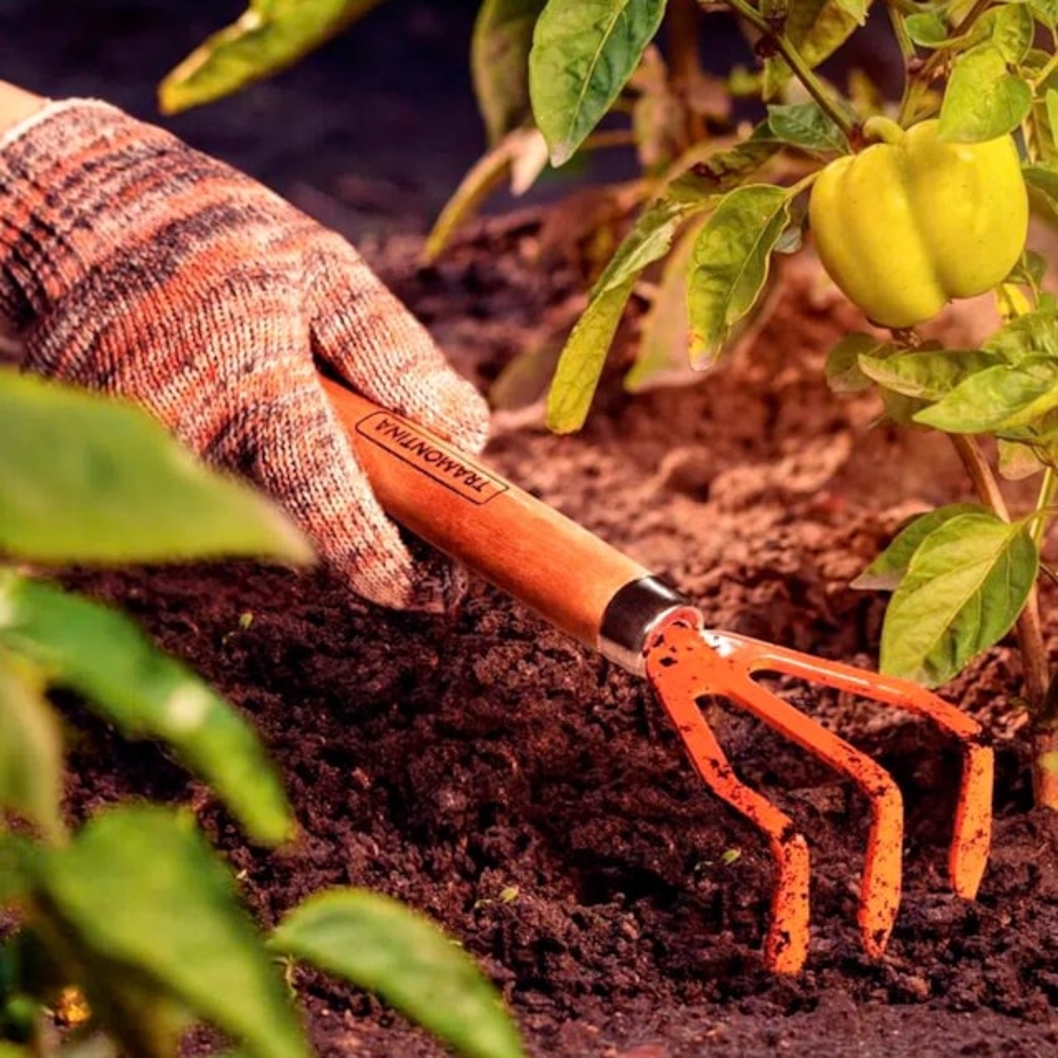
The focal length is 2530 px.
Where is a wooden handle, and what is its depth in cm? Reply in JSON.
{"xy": [485, 519], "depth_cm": 81.6}
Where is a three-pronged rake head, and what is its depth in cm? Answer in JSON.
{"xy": [734, 681], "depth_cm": 78.1}
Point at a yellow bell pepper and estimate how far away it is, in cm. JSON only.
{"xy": [918, 220], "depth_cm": 76.4}
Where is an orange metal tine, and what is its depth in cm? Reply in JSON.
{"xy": [736, 792], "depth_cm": 76.3}
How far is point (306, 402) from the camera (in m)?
0.852
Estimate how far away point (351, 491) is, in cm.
84.3
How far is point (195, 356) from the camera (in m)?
0.859
